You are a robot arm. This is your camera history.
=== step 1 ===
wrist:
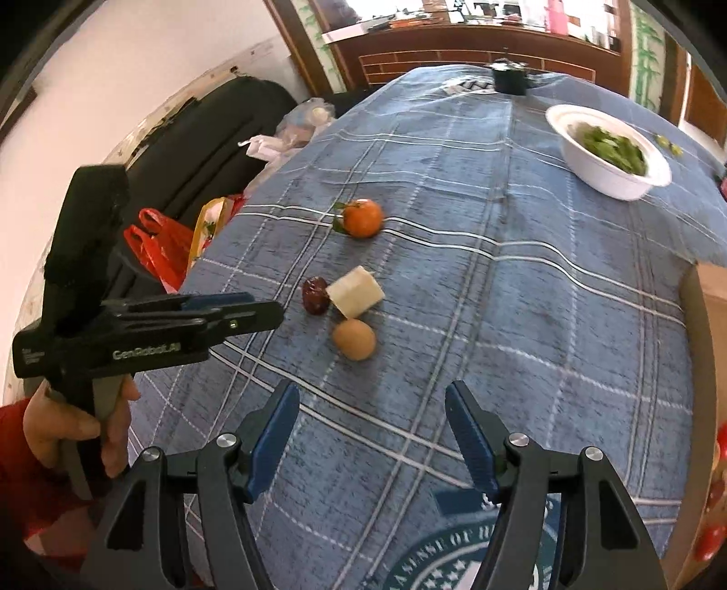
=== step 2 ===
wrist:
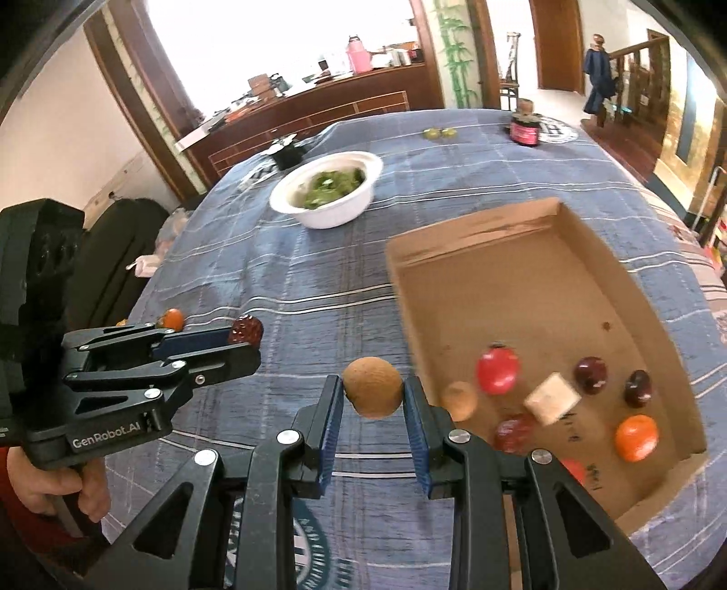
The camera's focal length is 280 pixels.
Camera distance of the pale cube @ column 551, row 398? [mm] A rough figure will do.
149 mm.
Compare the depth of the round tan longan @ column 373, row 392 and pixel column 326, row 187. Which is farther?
Pixel column 326, row 187.
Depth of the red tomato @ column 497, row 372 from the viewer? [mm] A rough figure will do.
173 mm.
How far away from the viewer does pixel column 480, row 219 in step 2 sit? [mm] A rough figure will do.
252 mm.
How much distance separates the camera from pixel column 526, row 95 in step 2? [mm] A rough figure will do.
1733 mm.
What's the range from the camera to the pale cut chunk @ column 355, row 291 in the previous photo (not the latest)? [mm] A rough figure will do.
186 mm.
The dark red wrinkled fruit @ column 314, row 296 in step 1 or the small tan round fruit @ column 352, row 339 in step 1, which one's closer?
The small tan round fruit.
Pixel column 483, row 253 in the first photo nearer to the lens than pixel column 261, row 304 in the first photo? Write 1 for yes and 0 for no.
0
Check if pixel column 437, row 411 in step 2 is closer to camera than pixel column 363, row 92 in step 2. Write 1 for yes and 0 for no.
1
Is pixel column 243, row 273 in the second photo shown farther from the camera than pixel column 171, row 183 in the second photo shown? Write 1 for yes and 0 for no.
0
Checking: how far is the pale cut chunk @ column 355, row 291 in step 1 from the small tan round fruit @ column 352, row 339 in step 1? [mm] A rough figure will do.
32 mm.
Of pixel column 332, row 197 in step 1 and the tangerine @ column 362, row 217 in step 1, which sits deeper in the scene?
Pixel column 332, row 197 in step 1.
